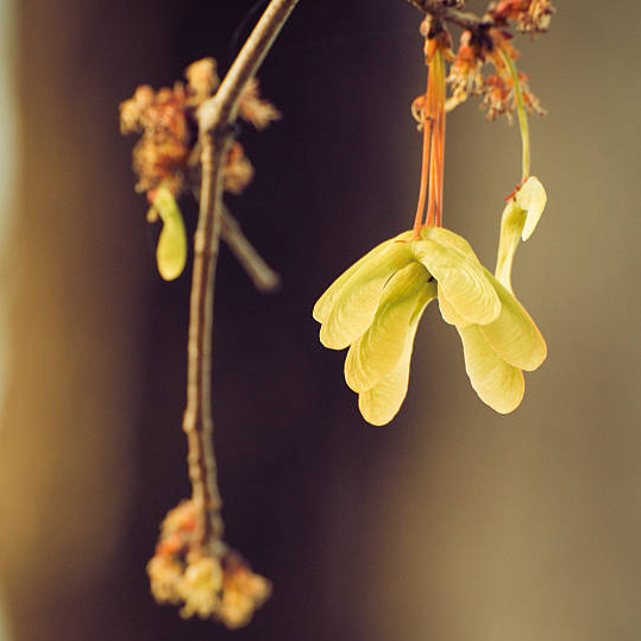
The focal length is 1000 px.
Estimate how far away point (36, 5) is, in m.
0.15
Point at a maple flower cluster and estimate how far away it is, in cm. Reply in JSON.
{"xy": [180, 151], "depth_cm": 11.4}
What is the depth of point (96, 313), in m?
0.16
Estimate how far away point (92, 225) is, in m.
0.15
